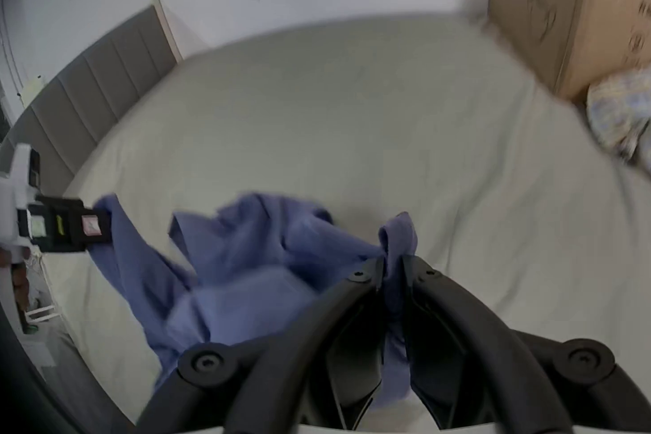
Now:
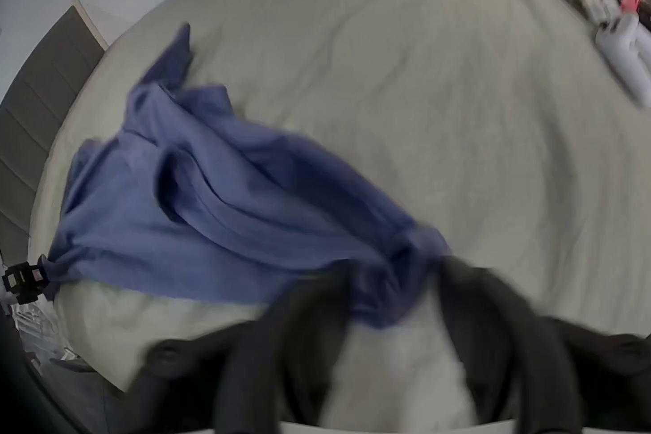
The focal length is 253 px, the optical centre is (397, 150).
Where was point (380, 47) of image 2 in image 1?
[497, 262]
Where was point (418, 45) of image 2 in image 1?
[530, 266]
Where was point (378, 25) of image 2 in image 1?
[497, 226]
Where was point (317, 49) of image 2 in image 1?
[435, 244]
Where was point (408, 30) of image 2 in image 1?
[524, 241]
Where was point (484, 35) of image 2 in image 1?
[586, 257]
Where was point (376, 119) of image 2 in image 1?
hidden
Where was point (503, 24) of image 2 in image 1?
[603, 239]
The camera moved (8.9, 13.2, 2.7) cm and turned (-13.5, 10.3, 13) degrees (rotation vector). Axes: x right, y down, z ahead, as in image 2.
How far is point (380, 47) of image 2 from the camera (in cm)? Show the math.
Match in image 1: (497, 262)
Lens distortion: too large to triangulate
Depth by eye ~ 23.0 cm
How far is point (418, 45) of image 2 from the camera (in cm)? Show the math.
Match in image 1: (530, 266)
Lens distortion: too large to triangulate
Depth by eye ~ 22.9 cm
